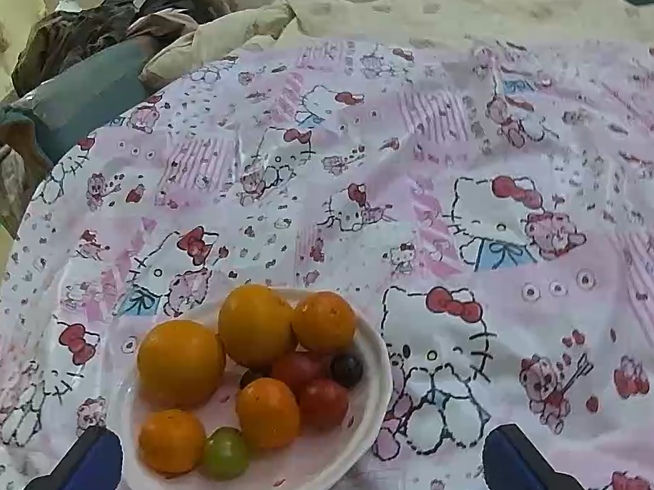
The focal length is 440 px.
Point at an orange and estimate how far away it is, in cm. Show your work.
Pixel: (181, 362)
Opposite edges: (136, 365), (226, 365)
Size in the image = 226 − 136 = 90 px
Actual size ≈ 6.4 cm
Distance from the camera = focal length × actual size / size in the image = 440 × 6.4 / 90 = 31.3 cm
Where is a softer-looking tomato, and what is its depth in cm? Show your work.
Pixel: (324, 403)
Opposite edges: (320, 379), (328, 431)
Size in the image = √((328 − 320)² + (431 − 379)²) = 53 px
Actual size ≈ 3.3 cm
Distance from the camera = focal length × actual size / size in the image = 440 × 3.3 / 53 = 27.4 cm
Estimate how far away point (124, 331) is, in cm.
36.9
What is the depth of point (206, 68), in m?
0.70
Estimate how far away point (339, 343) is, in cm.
29.2
